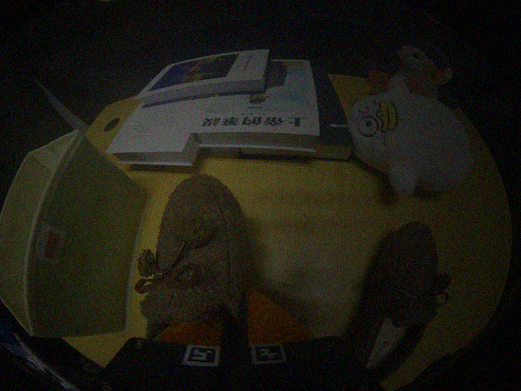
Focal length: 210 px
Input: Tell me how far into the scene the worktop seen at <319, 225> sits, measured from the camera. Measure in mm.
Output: 253 millimetres
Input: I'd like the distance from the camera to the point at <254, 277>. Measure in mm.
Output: 232 millimetres
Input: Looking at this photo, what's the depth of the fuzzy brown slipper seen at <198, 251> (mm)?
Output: 122 millimetres
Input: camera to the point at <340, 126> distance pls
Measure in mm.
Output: 270 millimetres
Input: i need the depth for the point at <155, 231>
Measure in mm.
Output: 276 millimetres
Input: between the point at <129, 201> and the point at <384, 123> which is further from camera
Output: the point at <129, 201>
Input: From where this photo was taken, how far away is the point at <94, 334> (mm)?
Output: 138 millimetres
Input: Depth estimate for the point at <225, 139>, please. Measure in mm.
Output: 265 millimetres
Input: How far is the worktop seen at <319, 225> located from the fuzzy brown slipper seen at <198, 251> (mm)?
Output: 173 millimetres
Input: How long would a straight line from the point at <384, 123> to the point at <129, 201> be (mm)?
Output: 360 millimetres
